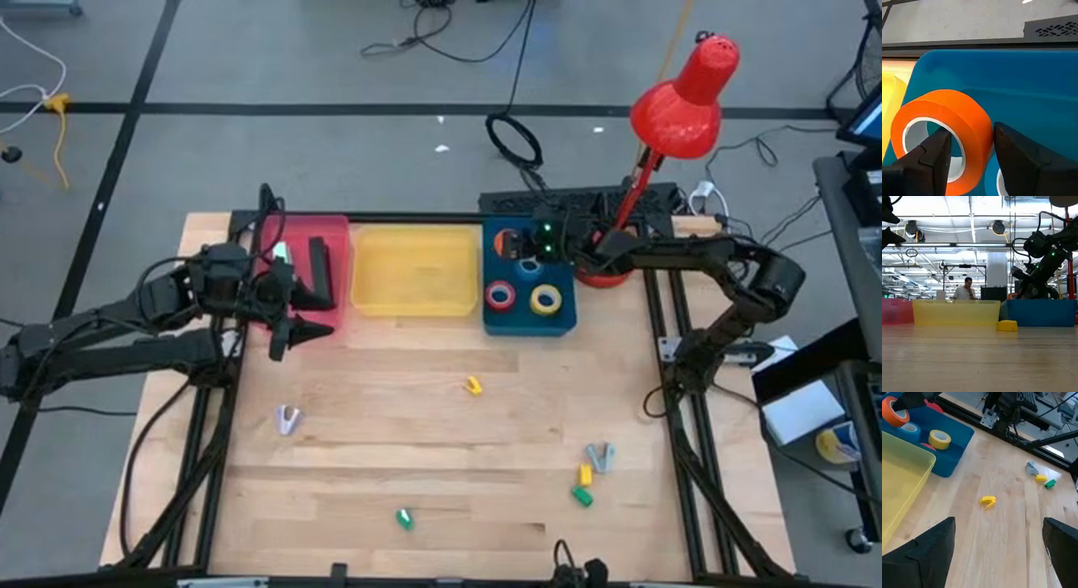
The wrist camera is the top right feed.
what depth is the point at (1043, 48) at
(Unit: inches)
7.1 in
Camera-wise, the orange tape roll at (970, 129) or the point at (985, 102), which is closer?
The orange tape roll at (970, 129)
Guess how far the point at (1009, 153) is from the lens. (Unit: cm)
8.3 cm
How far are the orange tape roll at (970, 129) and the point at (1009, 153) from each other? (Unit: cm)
2.1 cm
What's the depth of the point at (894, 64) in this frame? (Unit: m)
0.251 m
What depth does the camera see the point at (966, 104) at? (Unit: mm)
97 mm
